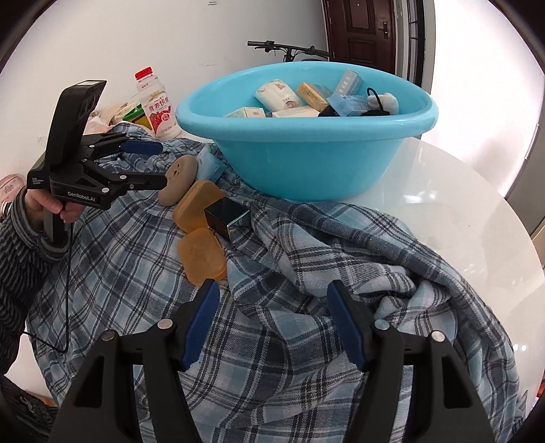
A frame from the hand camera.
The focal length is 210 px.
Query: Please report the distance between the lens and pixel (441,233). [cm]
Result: 18 cm
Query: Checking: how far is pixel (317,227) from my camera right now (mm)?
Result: 179 mm
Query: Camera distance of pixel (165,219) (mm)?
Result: 258 mm
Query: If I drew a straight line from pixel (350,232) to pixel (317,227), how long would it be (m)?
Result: 0.03 m
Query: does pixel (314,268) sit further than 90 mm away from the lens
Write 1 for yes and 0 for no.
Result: 1
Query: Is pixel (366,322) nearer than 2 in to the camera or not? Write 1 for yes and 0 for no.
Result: 0
